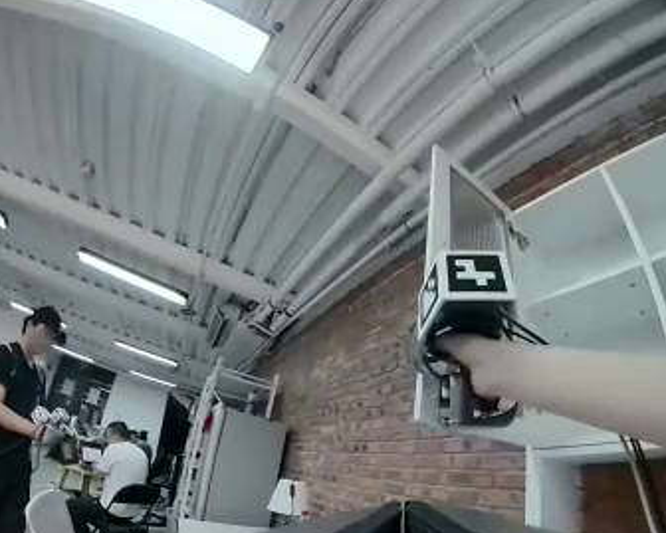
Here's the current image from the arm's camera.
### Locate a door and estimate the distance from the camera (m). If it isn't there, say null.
(441, 232), 0.533 m

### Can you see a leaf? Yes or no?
No.

